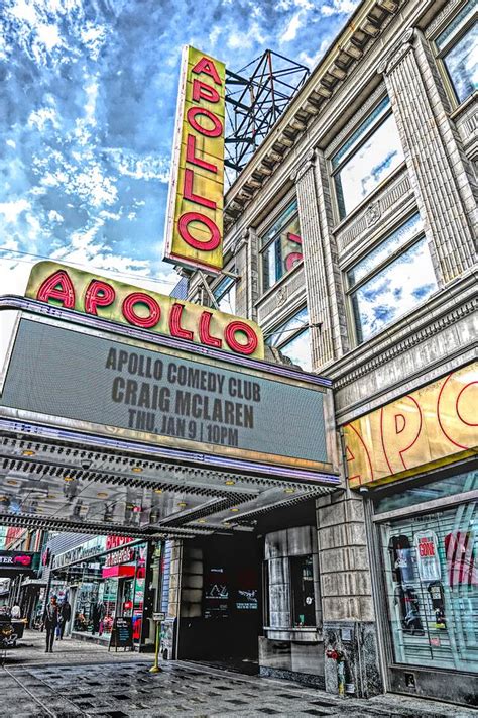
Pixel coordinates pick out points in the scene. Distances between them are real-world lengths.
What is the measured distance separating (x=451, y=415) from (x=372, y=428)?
240cm

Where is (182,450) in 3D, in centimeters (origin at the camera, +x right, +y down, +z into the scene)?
(-118, 190, 1010)

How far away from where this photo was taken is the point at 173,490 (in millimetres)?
12258

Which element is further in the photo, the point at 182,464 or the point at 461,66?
the point at 461,66

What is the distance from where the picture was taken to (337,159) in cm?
1722

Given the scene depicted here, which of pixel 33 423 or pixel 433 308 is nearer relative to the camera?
pixel 33 423

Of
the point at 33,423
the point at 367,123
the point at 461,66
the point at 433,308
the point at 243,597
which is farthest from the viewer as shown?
the point at 243,597

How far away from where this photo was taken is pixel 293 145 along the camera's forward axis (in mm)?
19281

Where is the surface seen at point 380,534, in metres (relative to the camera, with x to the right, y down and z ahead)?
(3.37, 4.18, 11.62)

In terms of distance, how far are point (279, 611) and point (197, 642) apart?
548cm

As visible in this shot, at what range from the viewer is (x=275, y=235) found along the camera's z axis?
20562mm

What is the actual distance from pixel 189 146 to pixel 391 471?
13.2m

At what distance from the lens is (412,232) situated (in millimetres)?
12656

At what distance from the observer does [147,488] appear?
39.9 ft

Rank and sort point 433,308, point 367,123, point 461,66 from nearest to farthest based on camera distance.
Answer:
point 433,308
point 461,66
point 367,123

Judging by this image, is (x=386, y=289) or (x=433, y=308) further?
(x=386, y=289)

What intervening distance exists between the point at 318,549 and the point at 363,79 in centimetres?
1464

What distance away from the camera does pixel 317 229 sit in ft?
54.0

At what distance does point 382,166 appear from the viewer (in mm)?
14508

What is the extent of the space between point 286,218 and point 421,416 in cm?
1193

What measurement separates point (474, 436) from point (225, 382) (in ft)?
17.4

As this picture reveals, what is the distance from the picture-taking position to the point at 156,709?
9.18 metres

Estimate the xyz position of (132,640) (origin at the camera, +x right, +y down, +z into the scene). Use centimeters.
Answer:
(-470, 1242, 2155)
